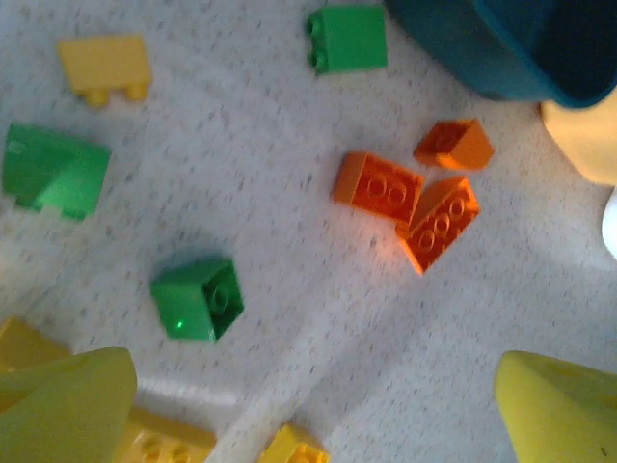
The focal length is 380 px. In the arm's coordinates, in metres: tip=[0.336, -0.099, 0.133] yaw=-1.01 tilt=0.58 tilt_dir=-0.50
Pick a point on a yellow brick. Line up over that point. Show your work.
Yellow brick: pixel (104, 65)
Spot straight below the gripper: (206, 262)
Gap right in the picture ≈ -0.037 m
Gap up in the picture ≈ 0.088 m
Picture right, in the arm's axes = (cos(yaw), sin(yaw)) = (cos(-1.01), sin(-1.01)) = (0.532, -0.847)
Picture up, in the arm's axes = (-sin(yaw), cos(yaw)) = (0.847, 0.532)
Move = gap right × picture right + gap up × picture up = -0.037 × (0.532, -0.847) + 0.088 × (0.847, 0.532) = (0.055, 0.078) m
Goal = tip + move = (0.336, -0.099) + (0.055, 0.078) = (0.391, -0.021) m
Distance to move = √(0.055² + 0.078²) = 0.095 m
Lined up before the move (within 0.02 m)? 0.095 ≥ 0.02, so no
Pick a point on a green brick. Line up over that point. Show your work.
Green brick: pixel (197, 299)
Spot straight below the gripper: (206, 262)
Gap right in the picture ≈ -0.009 m
Gap up in the picture ≈ -0.012 m
Picture right, in the arm's axes = (cos(yaw), sin(yaw)) = (cos(-1.01), sin(-1.01)) = (0.532, -0.847)
Picture up, in the arm's axes = (-sin(yaw), cos(yaw)) = (0.847, 0.532)
Move = gap right × picture right + gap up × picture up = -0.009 × (0.532, -0.847) + (-0.012) × (0.847, 0.532) = (-0.015, 0.001) m
Goal = tip + move = (0.336, -0.099) + (-0.015, 0.001) = (0.321, -0.098) m
Distance to move = √((-0.015)² + 0.001²) = 0.015 m
Lined up before the move (within 0.02 m)? 0.015 < 0.02, so yes
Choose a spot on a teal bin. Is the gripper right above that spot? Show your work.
Teal bin: pixel (501, 43)
Spot straight below the gripper: (206, 262)
Gap right in the picture ≈ 0.133 m
Gap up in the picture ≈ 0.104 m
Picture right, in the arm's axes = (cos(yaw), sin(yaw)) = (cos(-1.01), sin(-1.01)) = (0.532, -0.847)
Picture up, in the arm's axes = (-sin(yaw), cos(yaw)) = (0.847, 0.532)
Move = gap right × picture right + gap up × picture up = 0.133 × (0.532, -0.847) + 0.104 × (0.847, 0.532) = (0.159, -0.057) m
Goal = tip + move = (0.336, -0.099) + (0.159, -0.057) = (0.495, -0.156) m
Distance to move = √(0.159² + (-0.057)²) = 0.169 m
Lined up (within 0.02 m)? 0.169 ≥ 0.02, so no
